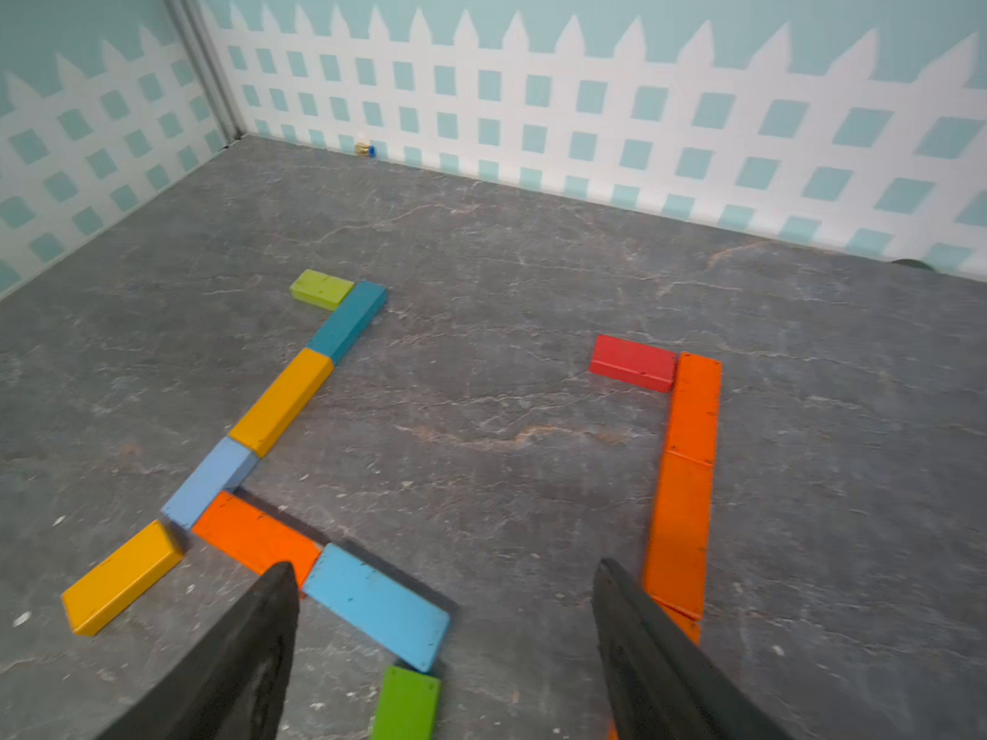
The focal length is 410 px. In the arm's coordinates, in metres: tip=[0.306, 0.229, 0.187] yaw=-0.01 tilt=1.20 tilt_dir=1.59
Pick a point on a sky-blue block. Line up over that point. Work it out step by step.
Sky-blue block: pixel (377, 605)
Going straight down, the gripper lands at: (474, 692)
Gap right in the image ≈ -0.054 m
Gap up in the image ≈ 0.036 m
Image right, in the arm's axes = (cos(yaw), sin(yaw)) = (cos(-0.01), sin(-0.01)) = (1.000, -0.010)
Image up, in the arm's axes = (-sin(yaw), cos(yaw)) = (0.010, 1.000)
Move = gap right · image right + gap up · image up = -0.054 · (1.000, -0.010) + 0.036 · (0.010, 1.000) = (-0.054, 0.037) m
Target = tip + move = (0.306, 0.229) + (-0.054, 0.037) = (0.252, 0.266) m
Distance to move = √((-0.054)² + 0.037²) = 0.065 m
Lined up to begin with (within 0.02 m)? 0.065 ≥ 0.02, so no
